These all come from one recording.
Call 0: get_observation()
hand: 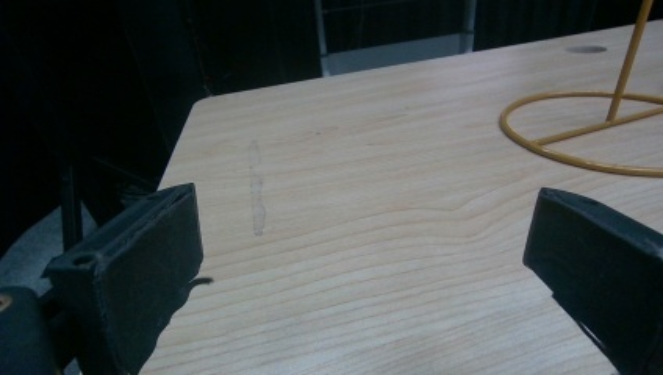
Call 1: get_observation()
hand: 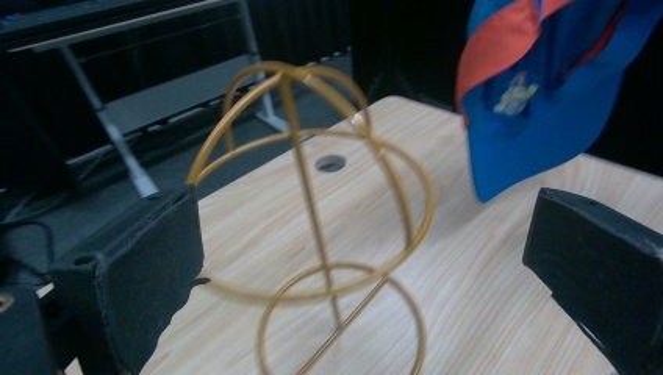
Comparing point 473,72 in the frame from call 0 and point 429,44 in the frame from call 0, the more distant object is point 429,44 in the frame from call 0.
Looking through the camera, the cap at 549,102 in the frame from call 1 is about 0.316 meters away.
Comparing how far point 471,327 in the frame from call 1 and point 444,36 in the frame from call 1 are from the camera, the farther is point 444,36 in the frame from call 1.
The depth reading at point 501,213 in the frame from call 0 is 0.203 meters.
